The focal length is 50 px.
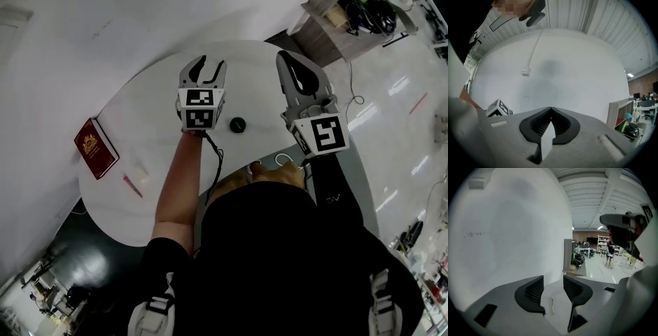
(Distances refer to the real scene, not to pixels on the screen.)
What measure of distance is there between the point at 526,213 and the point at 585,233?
5233 millimetres

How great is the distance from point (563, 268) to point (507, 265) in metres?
0.934

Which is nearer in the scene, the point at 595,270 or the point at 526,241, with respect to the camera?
the point at 526,241

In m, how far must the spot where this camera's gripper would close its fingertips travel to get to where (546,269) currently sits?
0.371

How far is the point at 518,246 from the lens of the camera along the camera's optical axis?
22.2 centimetres

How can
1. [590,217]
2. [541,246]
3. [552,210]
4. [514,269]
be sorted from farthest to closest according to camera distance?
[590,217], [552,210], [541,246], [514,269]

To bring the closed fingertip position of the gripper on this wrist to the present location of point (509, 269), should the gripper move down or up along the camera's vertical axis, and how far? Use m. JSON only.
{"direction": "down", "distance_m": 0.033}

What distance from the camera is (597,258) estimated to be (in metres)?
2.805

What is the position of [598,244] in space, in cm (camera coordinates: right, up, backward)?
(436.2, 68.2, -368.2)

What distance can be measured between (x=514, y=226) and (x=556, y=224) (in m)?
0.471

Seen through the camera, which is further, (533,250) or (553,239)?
(553,239)

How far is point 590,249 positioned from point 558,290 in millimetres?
3601

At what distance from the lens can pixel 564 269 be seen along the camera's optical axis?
0.949 meters

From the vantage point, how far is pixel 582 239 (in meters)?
4.237

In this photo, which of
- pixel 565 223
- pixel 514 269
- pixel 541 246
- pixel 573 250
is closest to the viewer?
pixel 514 269

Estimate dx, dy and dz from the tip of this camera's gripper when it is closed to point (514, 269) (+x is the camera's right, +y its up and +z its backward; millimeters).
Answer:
(-203, -34, -94)

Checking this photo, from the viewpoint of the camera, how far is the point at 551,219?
1.454 ft

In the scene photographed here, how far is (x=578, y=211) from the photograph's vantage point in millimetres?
1863

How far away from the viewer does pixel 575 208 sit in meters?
1.653

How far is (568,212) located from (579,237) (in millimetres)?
3891

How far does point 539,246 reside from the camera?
0.349 m

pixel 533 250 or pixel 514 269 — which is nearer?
pixel 514 269

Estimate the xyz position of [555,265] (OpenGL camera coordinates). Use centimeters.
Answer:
(3.6, -17.7, -63.3)

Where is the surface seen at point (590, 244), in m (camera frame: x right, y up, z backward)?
(3.565, 0.721, -4.086)

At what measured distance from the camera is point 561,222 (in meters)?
0.683

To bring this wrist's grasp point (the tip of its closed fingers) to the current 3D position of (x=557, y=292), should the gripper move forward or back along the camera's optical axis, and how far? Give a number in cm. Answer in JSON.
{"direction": "forward", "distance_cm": 10.8}

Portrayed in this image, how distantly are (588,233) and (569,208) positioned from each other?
12.905ft
